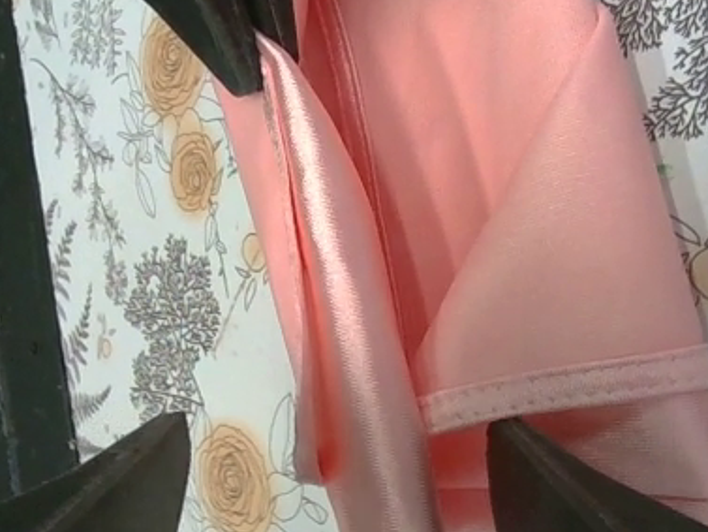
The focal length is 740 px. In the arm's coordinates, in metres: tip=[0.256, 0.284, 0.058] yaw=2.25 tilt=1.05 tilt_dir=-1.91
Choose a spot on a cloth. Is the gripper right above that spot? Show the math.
Cloth: at (447, 164)
Where the gripper would land: (341, 431)
Gap right in the image ≈ 0.002 m
Gap up in the image ≈ 0.059 m
Image right, in the arm's axes = (cos(yaw), sin(yaw)) = (cos(2.25), sin(2.25)) = (-0.628, 0.778)
Image up, in the arm's axes = (-sin(yaw), cos(yaw)) = (-0.778, -0.628)
Move = gap right × image right + gap up × image up = 0.002 × (-0.628, 0.778) + 0.059 × (-0.778, -0.628) = (-0.047, -0.035) m
Goal = tip + move = (0.256, 0.284) + (-0.047, -0.035) = (0.209, 0.249) m
Length of the move = √((-0.047)² + (-0.035)²) = 0.059 m
Lined up (within 0.02 m)? 0.059 ≥ 0.02, so no
